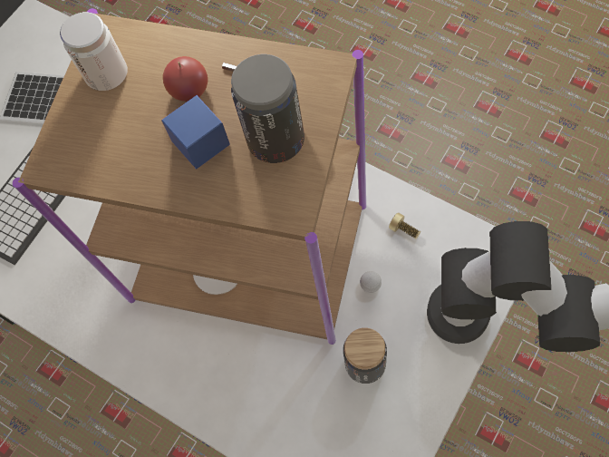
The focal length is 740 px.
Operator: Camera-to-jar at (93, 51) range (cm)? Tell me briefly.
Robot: I'd say 99 cm.
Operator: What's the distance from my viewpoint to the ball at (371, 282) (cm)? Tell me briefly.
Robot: 142 cm from the camera.
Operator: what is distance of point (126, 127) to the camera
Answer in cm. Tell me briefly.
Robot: It's 104 cm away.
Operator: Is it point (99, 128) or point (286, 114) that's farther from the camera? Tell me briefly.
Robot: That would be point (99, 128).
